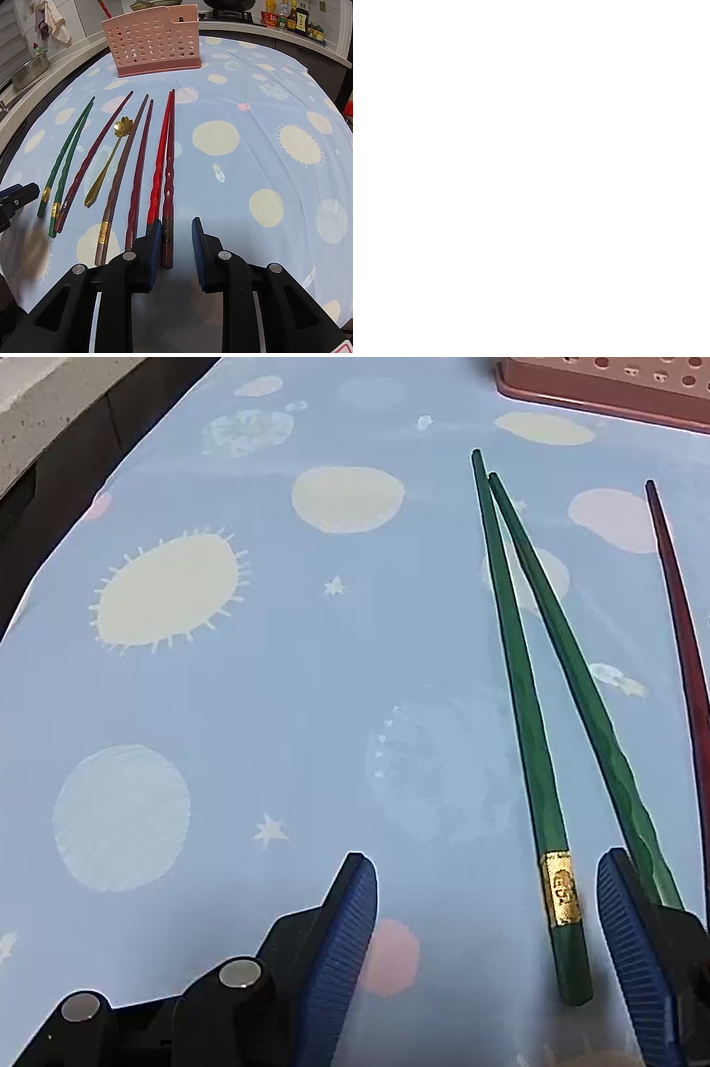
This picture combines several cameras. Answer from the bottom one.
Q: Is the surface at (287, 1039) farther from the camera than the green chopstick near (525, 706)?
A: no
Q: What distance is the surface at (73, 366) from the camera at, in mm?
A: 266 mm
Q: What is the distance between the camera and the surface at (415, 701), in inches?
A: 6.8 in
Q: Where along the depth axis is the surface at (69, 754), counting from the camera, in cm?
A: 17.4 cm
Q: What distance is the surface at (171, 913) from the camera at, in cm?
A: 14.1 cm
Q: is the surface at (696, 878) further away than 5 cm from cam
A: yes
